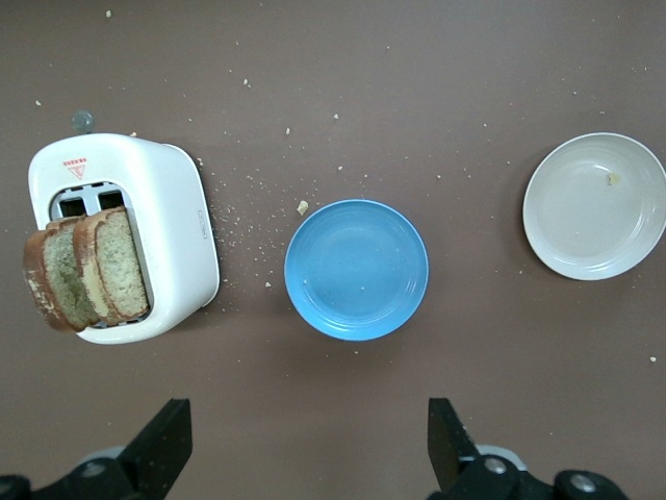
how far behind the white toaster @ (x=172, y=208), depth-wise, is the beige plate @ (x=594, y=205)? 11 cm
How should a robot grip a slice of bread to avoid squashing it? Gently, with light pressure
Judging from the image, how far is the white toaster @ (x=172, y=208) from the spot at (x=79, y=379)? 36 cm
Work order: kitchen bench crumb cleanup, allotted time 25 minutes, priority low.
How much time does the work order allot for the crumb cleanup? 25 minutes
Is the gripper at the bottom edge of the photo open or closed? Open
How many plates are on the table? There are two plates on the table.
